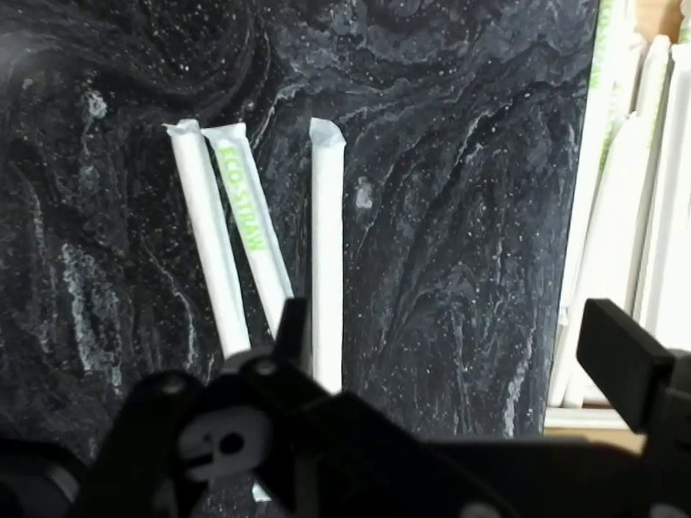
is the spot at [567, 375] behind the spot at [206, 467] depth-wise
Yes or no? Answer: Yes
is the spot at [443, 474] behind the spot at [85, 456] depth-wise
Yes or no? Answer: No
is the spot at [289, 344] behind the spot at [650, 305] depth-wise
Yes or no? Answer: No
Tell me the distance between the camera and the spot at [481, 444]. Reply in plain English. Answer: Depth: 96 mm.
